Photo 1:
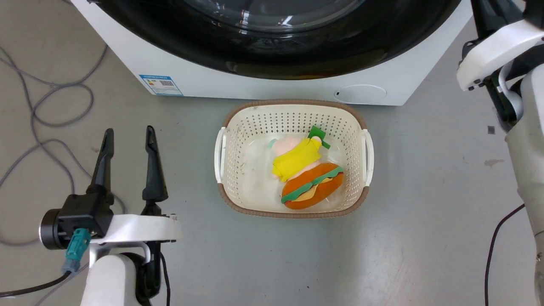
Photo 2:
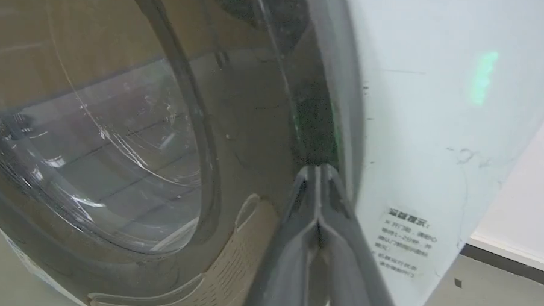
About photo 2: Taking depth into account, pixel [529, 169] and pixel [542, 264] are 29 cm apart.
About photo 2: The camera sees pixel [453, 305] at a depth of 62 cm.
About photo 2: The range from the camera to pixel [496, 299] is 63 cm.
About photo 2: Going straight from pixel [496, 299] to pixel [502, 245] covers 13 cm.
